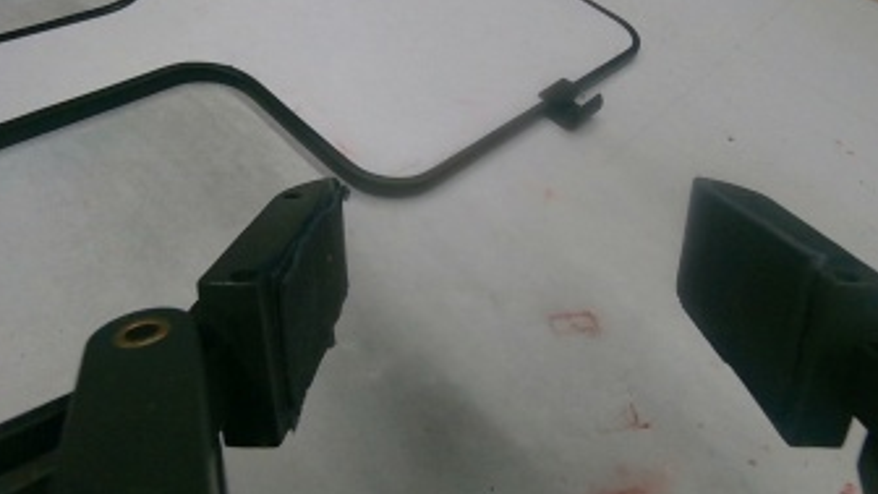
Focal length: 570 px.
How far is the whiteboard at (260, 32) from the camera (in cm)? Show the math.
Physical size ≈ 21.0 cm
Opposite edges: (53, 21), (632, 54)
Size in pixels = √((632 − 53)² + (54 − 21)²) = 580 px
Distance = focal length × physical size ÷ size in pixels = 570 × 21.0 ÷ 580 = 20.6 cm
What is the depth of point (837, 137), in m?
0.240
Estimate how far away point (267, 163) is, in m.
0.164
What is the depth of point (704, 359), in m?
0.151
